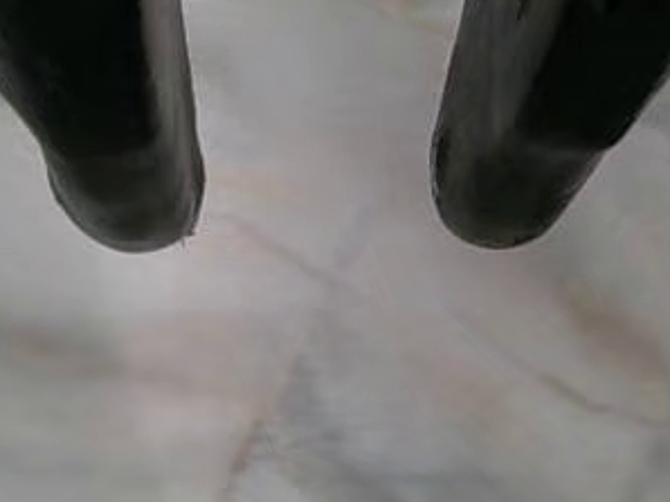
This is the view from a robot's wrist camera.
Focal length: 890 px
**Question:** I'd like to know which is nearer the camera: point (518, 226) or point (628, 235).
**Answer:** point (518, 226)

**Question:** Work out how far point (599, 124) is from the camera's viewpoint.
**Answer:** 8.0 cm

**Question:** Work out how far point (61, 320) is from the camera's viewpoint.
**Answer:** 63.2 cm

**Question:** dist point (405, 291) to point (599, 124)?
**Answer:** 57.0 cm

